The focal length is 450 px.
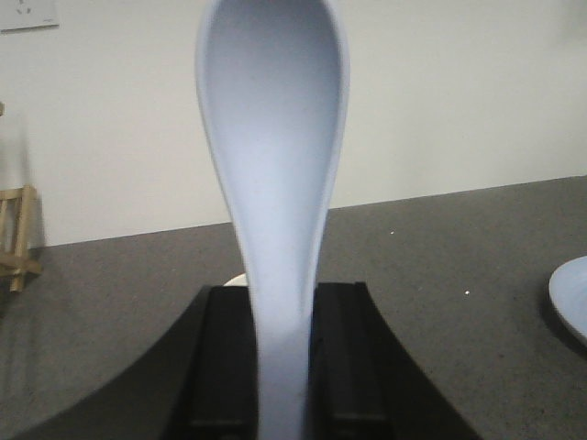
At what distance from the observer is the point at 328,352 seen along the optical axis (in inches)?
3.33

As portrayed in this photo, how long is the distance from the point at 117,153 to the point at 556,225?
2.346 feet

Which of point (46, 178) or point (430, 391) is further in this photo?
point (46, 178)

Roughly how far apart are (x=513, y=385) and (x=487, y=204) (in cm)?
42.0

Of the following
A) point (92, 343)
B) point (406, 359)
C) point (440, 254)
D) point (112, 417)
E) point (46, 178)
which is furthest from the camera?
point (46, 178)

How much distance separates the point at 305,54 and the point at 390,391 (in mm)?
78

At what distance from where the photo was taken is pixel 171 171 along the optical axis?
0.77 metres

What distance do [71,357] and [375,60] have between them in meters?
0.61

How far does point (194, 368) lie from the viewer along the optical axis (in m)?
0.08

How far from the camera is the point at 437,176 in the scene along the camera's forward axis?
848 mm

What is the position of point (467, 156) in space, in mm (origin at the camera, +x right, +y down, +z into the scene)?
(341, -85, 839)

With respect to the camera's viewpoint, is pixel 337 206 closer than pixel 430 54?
No

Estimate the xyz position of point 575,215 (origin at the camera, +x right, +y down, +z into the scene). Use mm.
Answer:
(479, 22, 746)

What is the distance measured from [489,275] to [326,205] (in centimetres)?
58.0

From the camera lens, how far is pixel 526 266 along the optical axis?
0.63 metres

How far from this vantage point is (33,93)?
27.40 inches

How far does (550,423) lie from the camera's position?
16.10 inches

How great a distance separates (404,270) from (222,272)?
0.871 ft

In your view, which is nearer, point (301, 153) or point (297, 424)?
point (297, 424)

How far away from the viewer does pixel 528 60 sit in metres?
0.78

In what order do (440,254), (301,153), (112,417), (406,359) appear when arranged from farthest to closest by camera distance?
(440,254), (301,153), (406,359), (112,417)

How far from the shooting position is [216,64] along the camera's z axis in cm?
11.1

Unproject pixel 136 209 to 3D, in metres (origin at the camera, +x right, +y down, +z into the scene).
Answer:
(-0.255, 0.013, 0.791)
